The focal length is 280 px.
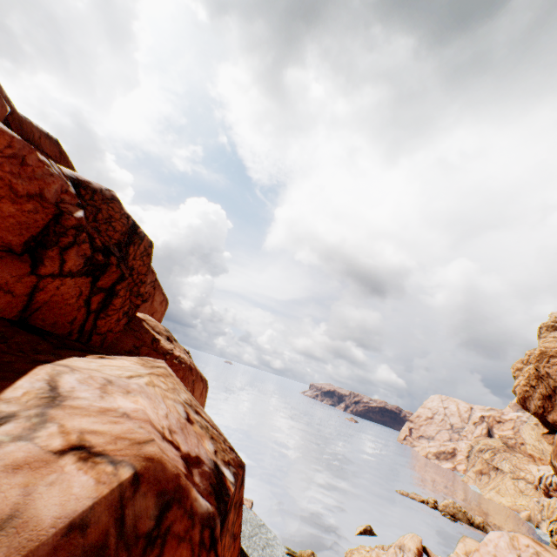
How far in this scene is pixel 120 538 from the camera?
378cm

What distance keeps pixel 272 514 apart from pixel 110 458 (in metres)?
40.6

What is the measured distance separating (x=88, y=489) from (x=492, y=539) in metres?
30.4

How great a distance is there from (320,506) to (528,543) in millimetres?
28790

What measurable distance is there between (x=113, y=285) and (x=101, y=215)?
143 inches

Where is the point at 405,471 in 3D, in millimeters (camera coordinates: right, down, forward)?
(36006, 54813, 79188)

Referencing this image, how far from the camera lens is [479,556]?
822 inches

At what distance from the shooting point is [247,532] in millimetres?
27391

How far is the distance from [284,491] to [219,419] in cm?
3437

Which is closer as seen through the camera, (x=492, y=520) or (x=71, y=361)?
(x=71, y=361)

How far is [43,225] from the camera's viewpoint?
1057 cm

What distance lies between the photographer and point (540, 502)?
213 feet

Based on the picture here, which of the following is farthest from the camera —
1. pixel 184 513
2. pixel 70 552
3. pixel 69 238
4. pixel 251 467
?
pixel 251 467

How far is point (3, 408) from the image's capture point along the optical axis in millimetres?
4789

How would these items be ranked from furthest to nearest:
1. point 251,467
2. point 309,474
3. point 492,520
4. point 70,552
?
point 492,520 > point 309,474 > point 251,467 > point 70,552

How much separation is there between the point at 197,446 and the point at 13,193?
405 inches

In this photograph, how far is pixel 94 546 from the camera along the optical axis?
353 centimetres

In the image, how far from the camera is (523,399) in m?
46.2

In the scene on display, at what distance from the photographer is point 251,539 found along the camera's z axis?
2678cm

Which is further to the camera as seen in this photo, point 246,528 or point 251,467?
point 251,467

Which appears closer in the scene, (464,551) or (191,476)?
(191,476)

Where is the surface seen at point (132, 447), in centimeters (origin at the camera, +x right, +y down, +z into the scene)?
(-252, 293, 482)

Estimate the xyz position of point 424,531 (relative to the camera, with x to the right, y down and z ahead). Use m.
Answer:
(22.88, 39.69, 43.72)
